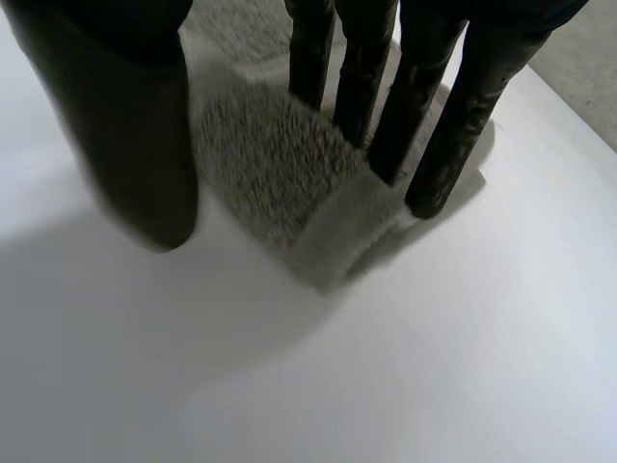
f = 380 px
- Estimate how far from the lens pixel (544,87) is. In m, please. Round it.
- Around 0.50 metres.
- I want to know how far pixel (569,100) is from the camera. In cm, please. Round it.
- 52 centimetres, roughly.
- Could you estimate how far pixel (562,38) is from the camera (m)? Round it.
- Its depth is about 0.50 metres.
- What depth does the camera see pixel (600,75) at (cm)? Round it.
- 49 centimetres, roughly.
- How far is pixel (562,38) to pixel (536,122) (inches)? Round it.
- roughly 7 inches
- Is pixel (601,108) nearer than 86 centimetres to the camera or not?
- yes
